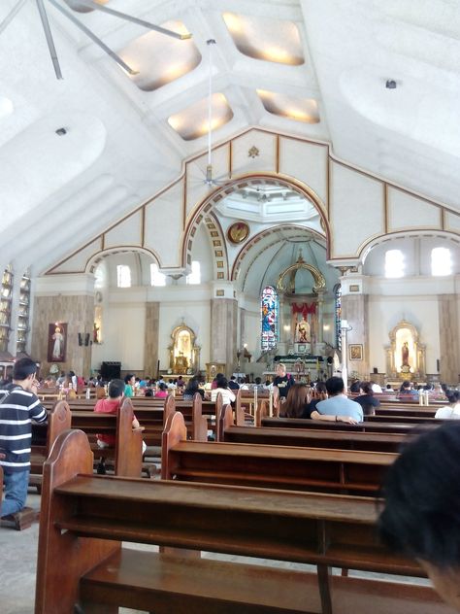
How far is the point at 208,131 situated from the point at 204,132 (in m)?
0.13

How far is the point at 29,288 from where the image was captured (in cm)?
1862

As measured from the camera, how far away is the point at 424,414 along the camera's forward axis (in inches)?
278

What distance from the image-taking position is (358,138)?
521 inches

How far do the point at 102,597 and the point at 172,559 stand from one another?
35 centimetres

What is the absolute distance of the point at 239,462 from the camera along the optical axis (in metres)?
3.45

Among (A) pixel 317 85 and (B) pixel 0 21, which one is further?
(A) pixel 317 85

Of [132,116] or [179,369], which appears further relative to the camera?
[179,369]

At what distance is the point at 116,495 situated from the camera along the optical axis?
2.13 meters

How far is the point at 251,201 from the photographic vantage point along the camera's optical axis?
21.2 meters

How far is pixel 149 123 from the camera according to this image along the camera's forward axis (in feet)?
46.1

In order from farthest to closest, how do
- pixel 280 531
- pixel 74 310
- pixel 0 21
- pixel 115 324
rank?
pixel 115 324 > pixel 74 310 > pixel 0 21 > pixel 280 531

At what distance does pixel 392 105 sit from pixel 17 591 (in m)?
11.2

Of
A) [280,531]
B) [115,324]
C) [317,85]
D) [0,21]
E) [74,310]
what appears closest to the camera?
[280,531]

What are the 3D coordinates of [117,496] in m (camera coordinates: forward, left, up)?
(2.13, 0.47, -0.79)

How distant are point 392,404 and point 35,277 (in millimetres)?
13973

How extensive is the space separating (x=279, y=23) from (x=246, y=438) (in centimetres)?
948

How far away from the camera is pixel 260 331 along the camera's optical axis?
2547cm

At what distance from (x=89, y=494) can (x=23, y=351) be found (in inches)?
687

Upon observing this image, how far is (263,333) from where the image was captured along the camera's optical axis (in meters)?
25.9

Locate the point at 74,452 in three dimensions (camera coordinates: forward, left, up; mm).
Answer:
(2400, 732, -682)

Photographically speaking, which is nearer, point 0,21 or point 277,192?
point 0,21

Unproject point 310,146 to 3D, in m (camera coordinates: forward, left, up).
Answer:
(15.52, -2.43, 4.88)
